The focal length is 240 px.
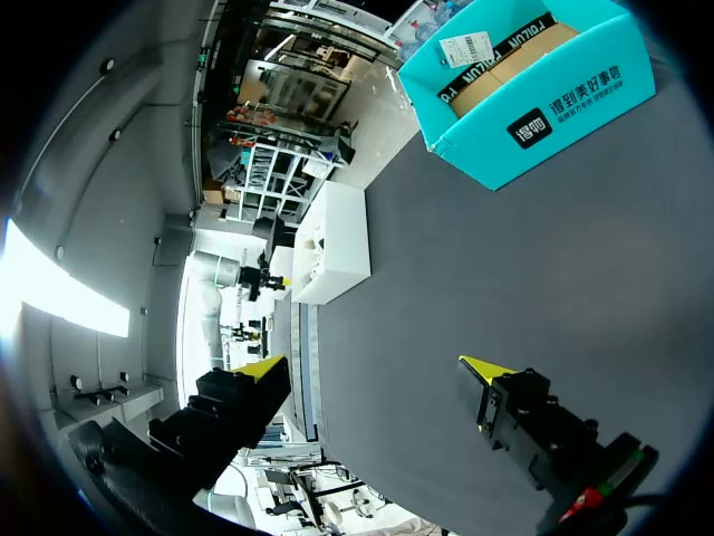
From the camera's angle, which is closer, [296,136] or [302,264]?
[302,264]

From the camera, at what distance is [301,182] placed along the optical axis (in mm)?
4099

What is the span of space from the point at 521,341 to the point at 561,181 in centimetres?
23.9

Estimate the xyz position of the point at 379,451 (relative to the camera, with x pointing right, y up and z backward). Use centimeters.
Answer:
(1.6, -48.6, -51.1)

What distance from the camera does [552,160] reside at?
0.242 meters

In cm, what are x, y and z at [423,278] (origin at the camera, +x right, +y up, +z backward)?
(10.2, -0.8, -47.5)

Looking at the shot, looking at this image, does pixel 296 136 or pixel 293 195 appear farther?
pixel 293 195

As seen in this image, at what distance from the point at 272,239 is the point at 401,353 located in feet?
11.364

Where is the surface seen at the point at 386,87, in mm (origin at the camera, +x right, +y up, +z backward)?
(174, 2561, -2457)

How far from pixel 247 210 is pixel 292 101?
255.5 cm

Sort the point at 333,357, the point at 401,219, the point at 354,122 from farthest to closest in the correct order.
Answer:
the point at 354,122 > the point at 333,357 > the point at 401,219

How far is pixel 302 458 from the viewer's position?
1.686 metres

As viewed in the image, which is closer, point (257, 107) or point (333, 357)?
point (333, 357)

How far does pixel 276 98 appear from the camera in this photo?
11.540 feet

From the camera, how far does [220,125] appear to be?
7.068 feet

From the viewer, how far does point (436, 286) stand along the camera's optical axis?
441 millimetres

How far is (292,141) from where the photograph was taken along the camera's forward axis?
2768 millimetres

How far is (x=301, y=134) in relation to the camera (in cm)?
280.2

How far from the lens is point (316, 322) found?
1.027m

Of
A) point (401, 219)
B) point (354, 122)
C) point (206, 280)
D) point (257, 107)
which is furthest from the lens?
point (354, 122)

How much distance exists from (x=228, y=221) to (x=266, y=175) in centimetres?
174.3

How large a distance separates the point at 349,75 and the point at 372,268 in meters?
5.061

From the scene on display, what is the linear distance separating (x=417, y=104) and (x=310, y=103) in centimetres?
503.4
